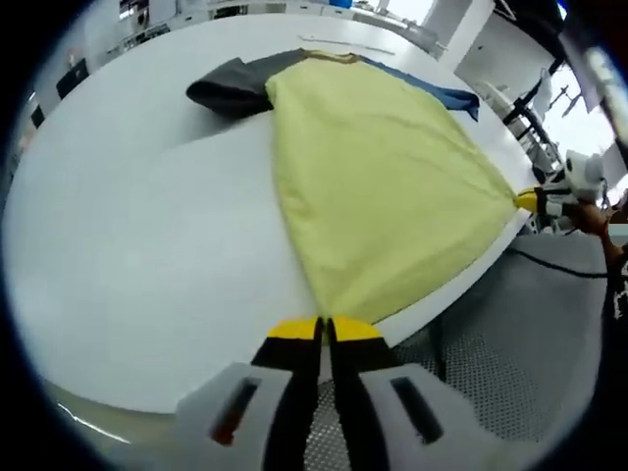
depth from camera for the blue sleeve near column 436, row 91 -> 34.3 centimeters
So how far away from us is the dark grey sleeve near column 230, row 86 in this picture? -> 15.9 centimeters
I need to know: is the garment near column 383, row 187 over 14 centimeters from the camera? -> yes
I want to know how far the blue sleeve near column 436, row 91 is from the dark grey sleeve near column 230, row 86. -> 43.8 centimeters
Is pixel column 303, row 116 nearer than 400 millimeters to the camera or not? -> yes
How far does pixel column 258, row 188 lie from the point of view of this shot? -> 15.9 centimeters
